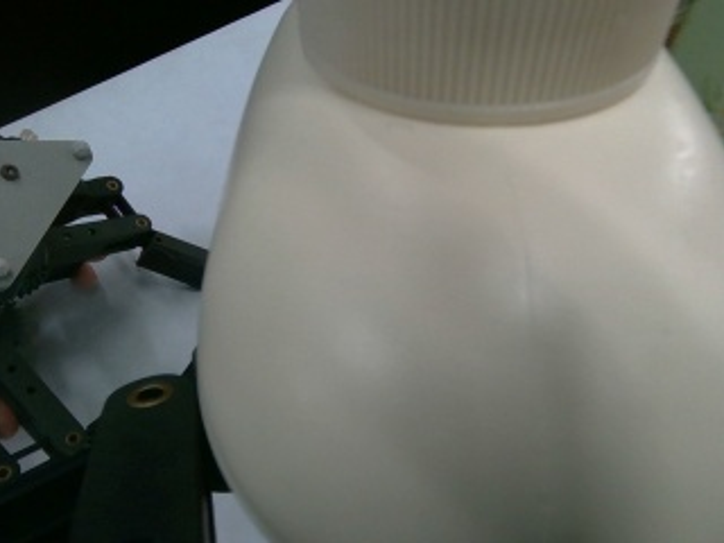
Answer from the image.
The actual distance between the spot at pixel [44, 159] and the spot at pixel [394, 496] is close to 16.9cm.
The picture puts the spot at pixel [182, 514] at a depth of 5.8cm.
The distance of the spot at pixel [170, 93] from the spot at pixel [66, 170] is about 21.9cm.
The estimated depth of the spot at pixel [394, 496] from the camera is 5.7cm.
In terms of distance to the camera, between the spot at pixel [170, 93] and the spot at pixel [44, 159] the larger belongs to the spot at pixel [170, 93].
